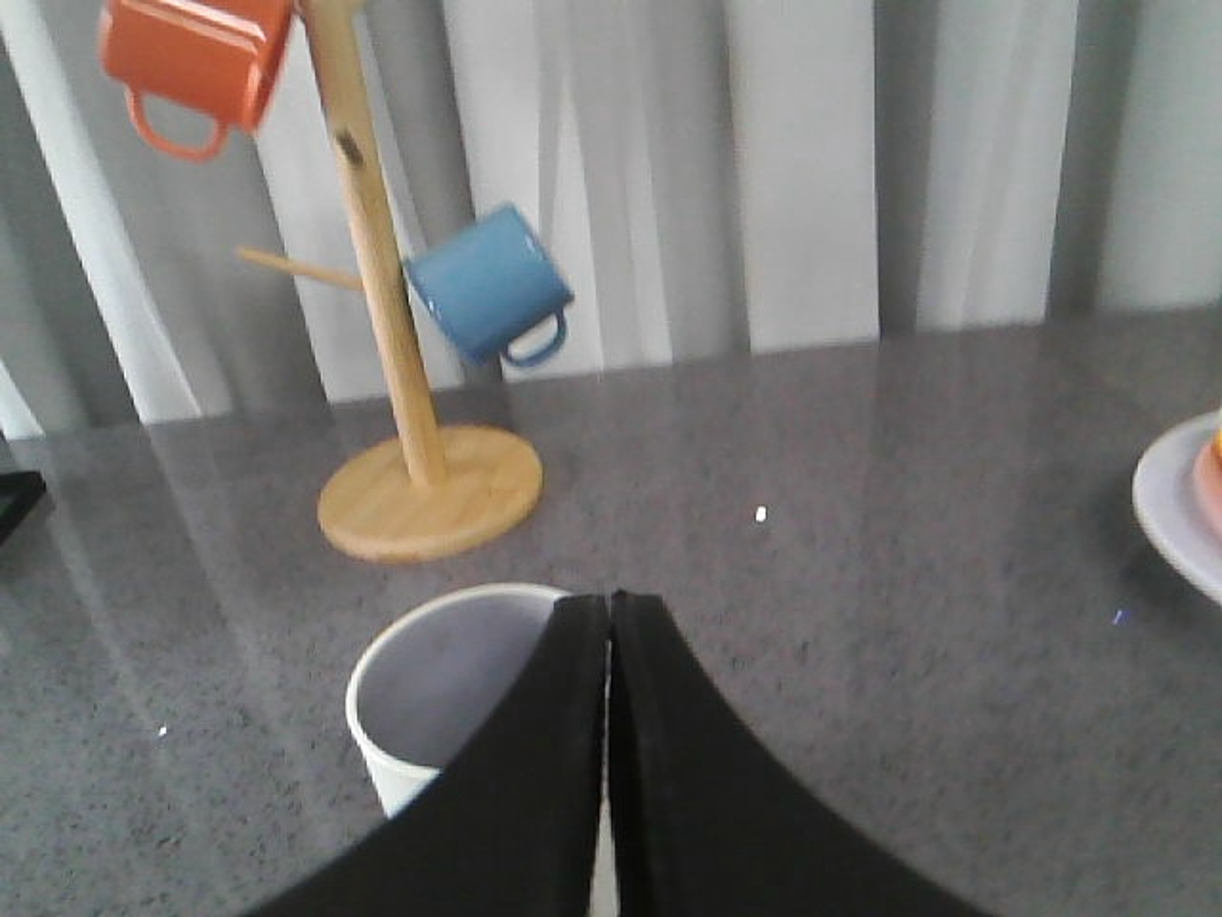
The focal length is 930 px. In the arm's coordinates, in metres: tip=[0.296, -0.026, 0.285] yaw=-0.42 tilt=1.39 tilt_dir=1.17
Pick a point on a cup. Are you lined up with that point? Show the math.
Cup: pixel (489, 285)
Spot straight below the gripper: below the image
Error right in the image ≈ -0.071 m
Error up in the image ≈ 0.362 m
Image right, in the arm's axes = (cos(yaw), sin(yaw)) = (cos(-0.42), sin(-0.42)) = (0.913, -0.408)
Image up, in the arm's axes = (-sin(yaw), cos(yaw)) = (0.408, 0.913)
Move = error right · image right + error up · image up = -0.071 · (0.913, -0.408) + 0.362 · (0.408, 0.913) = (0.083, 0.359) m
New position = tip + move = (0.296, -0.026) + (0.083, 0.359) = (0.379, 0.333) m
Distance to move = √(0.083² + 0.359²) = 0.368 m
Lined up (within 0.02 m)? 0.368 ≥ 0.02, so no
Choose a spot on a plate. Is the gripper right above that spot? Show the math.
Plate: pixel (1173, 520)
Spot straight below the gripper: below the image
Error right in the image ≈ 0.219 m
Error up in the image ≈ 0.246 m
Image right, in the arm's axes = (cos(yaw), sin(yaw)) = (cos(-0.42), sin(-0.42)) = (0.913, -0.408)
Image up, in the arm's axes = (-sin(yaw), cos(yaw)) = (0.408, 0.913)
Move = error right · image right + error up · image up = 0.219 · (0.913, -0.408) + 0.246 · (0.408, 0.913) = (0.300, 0.135) m
New position = tip + move = (0.296, -0.026) + (0.300, 0.135) = (0.596, 0.109) m
Distance to move = √(0.300² + 0.135²) = 0.329 m
Lined up (within 0.02 m)? 0.329 ≥ 0.02, so no
